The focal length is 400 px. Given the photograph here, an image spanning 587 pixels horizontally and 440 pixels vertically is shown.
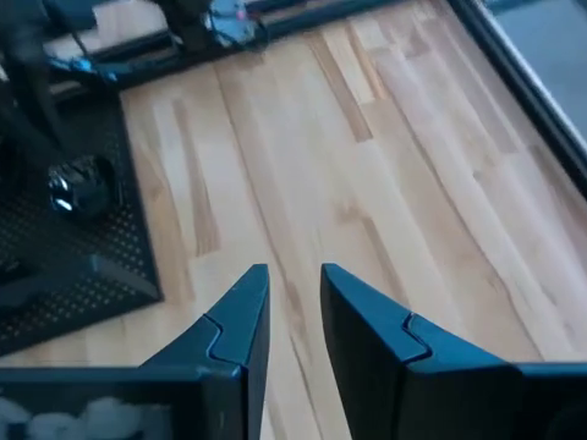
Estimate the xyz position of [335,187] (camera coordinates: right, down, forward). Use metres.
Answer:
(0.050, -0.039, 0.489)

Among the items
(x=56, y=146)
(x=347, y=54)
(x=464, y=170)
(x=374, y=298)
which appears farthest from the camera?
(x=347, y=54)

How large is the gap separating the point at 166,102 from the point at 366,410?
55.0 centimetres

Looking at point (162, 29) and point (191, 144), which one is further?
point (162, 29)

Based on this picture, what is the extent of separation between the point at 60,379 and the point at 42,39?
0.36 m

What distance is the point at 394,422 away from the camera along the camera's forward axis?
68mm

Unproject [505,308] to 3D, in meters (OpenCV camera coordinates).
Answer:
(0.219, 0.092, 0.427)

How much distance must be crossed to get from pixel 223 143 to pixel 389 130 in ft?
0.70

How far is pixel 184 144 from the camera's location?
0.52 meters

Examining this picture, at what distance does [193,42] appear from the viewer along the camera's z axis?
0.55 m

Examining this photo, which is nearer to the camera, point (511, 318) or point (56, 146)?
point (56, 146)

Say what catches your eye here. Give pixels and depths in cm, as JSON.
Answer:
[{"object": "tray", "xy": [109, 245], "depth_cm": 47.4}]

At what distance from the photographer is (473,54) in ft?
1.80

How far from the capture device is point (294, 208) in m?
0.48

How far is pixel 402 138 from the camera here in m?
0.51

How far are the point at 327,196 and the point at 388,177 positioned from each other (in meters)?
0.08

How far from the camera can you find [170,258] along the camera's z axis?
0.47 meters

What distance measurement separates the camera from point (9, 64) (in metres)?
0.29
